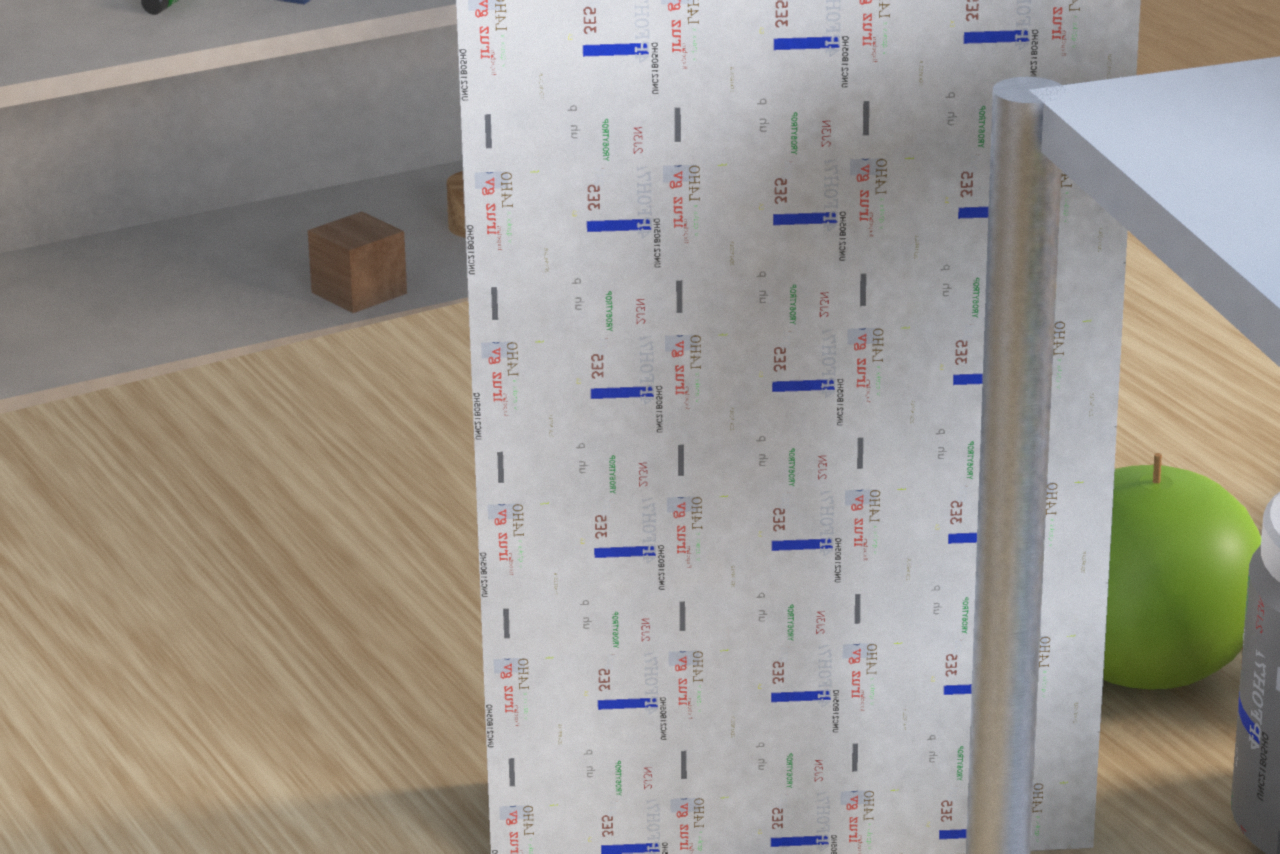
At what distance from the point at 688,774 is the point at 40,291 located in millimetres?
1152

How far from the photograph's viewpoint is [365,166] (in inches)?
89.18

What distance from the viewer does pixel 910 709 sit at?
104.3cm

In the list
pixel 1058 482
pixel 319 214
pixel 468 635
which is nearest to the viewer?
pixel 1058 482

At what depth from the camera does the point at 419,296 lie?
2.103 m

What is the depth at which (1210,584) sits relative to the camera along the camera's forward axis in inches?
43.90

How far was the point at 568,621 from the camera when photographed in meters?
1.022

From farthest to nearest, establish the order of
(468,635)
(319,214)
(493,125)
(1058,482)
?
(319,214), (468,635), (1058,482), (493,125)

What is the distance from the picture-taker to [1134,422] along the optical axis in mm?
1332

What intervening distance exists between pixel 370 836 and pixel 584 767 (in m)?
0.082

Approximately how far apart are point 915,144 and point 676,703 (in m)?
0.193

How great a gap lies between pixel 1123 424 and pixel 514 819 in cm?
37.9

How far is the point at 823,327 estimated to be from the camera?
0.983 m

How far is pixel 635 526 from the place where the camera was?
1.009 meters

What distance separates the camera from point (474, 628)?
1.198m

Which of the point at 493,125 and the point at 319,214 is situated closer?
the point at 493,125

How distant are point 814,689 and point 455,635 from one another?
0.642ft

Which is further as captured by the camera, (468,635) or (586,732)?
(468,635)

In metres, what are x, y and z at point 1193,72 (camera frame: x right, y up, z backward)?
(0.141, 0.090, -0.866)

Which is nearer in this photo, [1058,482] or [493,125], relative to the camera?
[493,125]

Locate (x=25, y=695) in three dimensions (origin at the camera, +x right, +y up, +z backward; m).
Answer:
(-0.209, -0.091, -1.162)

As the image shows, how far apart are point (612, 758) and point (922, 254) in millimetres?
189

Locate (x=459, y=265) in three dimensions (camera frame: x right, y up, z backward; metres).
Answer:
(-0.113, 0.101, -2.143)
